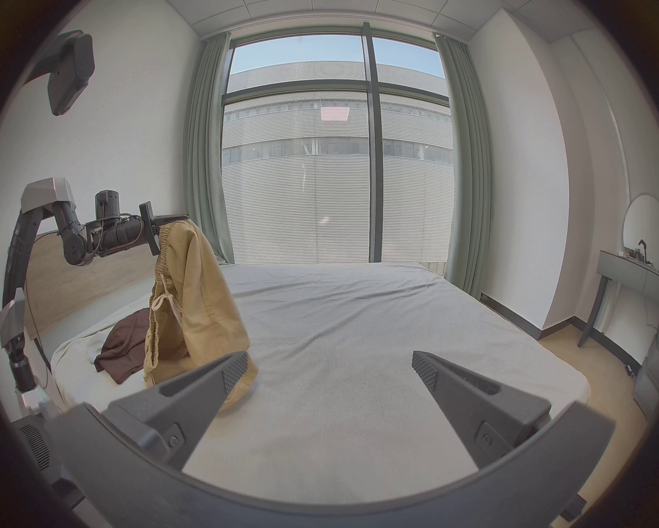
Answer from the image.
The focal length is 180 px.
Input: Quick one: depth of the spot at x=377, y=240?
Output: 1.47 metres.
Input: Tell me if the spot at x=461, y=268 is beyond 0.7 metres from the camera.
Output: Yep.
Input: Distance, the spot at x=377, y=240 to the spot at x=296, y=248?
Output: 0.72 metres.
Input: If I'm looking through this camera, how far away is the spot at x=256, y=135?
Output: 1.34 metres.
Input: Depth to the spot at x=296, y=248, please.
Output: 1.61 metres.
Input: The spot at x=367, y=253 — depth?
Output: 1.63 metres.
Input: If I'm looking through this camera, how far away is the spot at x=246, y=187?
Output: 1.46 metres.
